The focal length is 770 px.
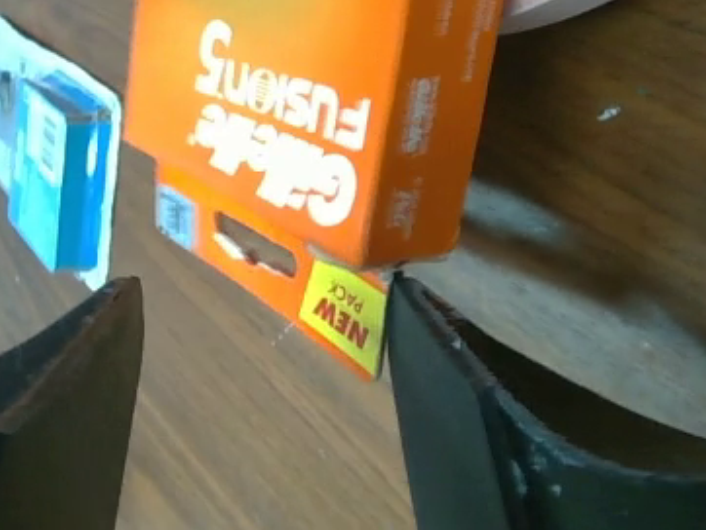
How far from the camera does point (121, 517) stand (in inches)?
15.31

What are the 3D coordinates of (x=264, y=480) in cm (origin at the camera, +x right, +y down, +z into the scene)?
(-3.3, 7.7, 28.2)

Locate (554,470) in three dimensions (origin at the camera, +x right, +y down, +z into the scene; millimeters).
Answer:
(17, 17, 67)

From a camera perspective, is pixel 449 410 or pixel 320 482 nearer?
pixel 449 410

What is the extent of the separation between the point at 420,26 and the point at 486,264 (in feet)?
0.251

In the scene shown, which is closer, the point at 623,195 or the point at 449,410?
the point at 449,410

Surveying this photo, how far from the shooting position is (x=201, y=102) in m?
0.178

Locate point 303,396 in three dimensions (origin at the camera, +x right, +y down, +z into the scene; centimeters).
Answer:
(-1.7, 4.3, 25.7)

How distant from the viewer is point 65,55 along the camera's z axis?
1.254 ft

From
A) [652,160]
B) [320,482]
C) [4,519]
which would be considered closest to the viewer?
[4,519]

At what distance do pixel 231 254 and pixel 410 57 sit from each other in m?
0.080

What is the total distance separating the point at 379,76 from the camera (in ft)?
0.438

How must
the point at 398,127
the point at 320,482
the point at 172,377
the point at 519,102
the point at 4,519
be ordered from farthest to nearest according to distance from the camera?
the point at 172,377, the point at 320,482, the point at 519,102, the point at 398,127, the point at 4,519

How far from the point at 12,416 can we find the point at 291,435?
0.628 feet

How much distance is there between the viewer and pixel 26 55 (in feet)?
1.394

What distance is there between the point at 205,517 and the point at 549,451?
274mm

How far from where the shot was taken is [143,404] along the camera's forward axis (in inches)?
13.89

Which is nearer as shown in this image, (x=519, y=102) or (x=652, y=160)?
(x=652, y=160)

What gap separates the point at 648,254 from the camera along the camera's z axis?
16.1 cm

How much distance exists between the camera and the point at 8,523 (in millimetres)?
75

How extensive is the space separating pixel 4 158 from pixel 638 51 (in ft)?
1.384

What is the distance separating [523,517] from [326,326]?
92 mm

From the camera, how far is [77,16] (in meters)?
0.365
